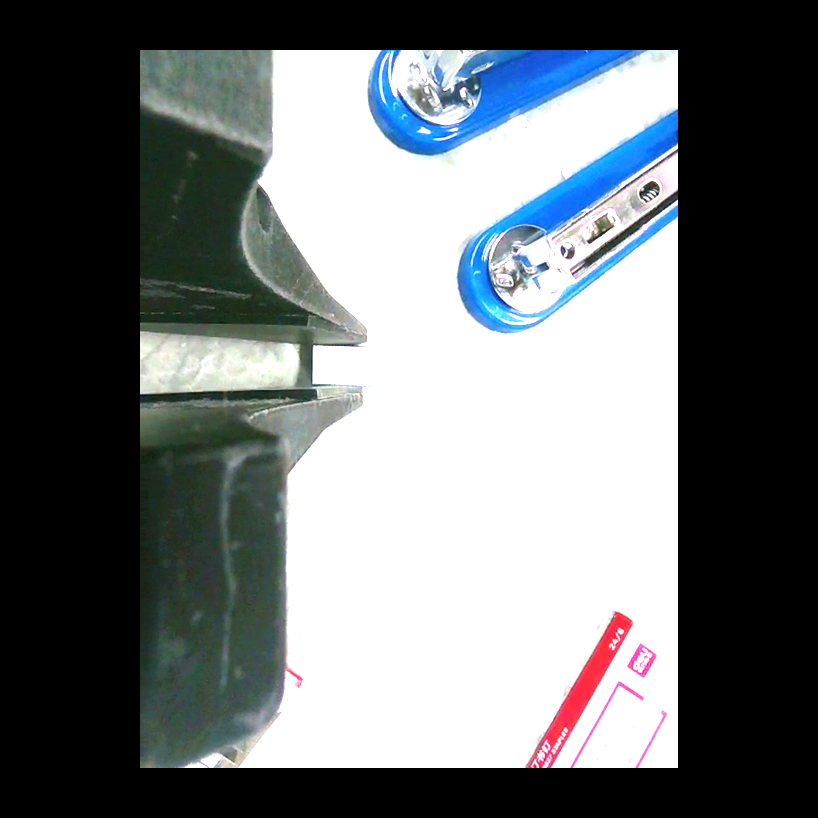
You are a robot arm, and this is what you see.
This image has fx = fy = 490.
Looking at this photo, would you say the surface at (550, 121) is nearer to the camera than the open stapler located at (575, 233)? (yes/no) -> no
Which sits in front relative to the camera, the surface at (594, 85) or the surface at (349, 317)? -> surface at (349, 317)
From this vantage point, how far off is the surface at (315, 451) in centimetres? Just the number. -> 15
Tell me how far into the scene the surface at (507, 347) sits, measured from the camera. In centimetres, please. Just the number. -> 17
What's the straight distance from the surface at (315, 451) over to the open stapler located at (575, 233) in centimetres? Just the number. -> 10
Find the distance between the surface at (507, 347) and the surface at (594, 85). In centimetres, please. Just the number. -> 10
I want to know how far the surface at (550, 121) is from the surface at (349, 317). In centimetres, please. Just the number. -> 11
